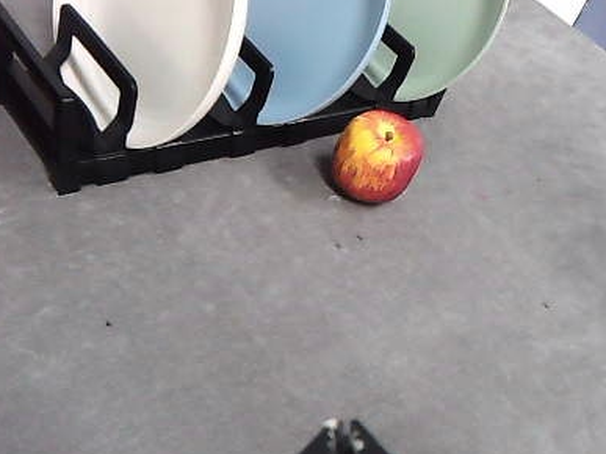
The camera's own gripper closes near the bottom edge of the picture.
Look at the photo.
fingertips to the rack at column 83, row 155 along approach axis	39.4 cm
left/right shift for the rack	18.3 cm left
